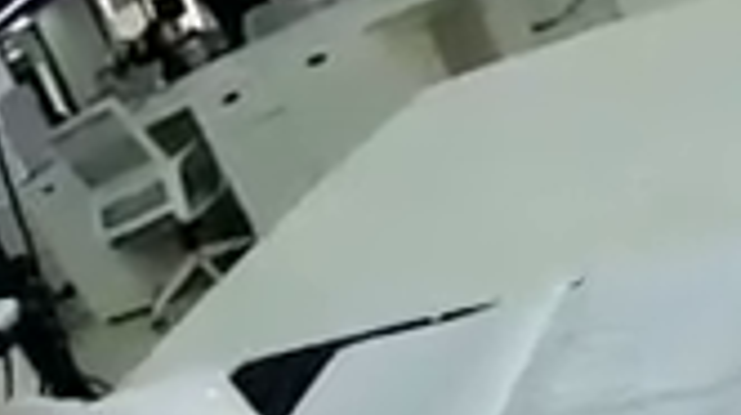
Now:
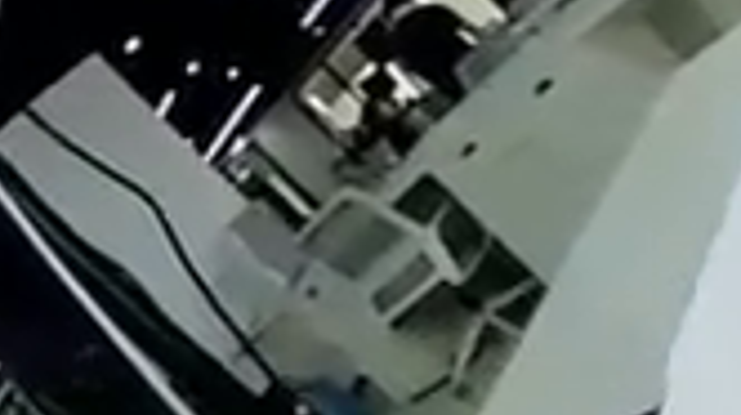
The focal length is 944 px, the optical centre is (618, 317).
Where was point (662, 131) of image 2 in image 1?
[393, 137]
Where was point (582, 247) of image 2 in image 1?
[290, 220]
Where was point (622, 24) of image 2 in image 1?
[409, 24]
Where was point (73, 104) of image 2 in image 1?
out of view
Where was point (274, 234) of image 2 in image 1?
[31, 122]
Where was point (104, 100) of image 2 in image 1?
out of view
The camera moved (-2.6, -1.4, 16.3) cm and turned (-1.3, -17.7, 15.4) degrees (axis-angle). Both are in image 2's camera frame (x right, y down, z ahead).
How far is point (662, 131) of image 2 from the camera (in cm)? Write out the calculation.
In image 1: (393, 137)
Lens distortion: too large to triangulate
Estimated depth ~ 99.5 cm
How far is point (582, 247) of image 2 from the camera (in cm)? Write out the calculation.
In image 1: (290, 220)
Lens distortion: too large to triangulate
Estimated depth ~ 90.0 cm
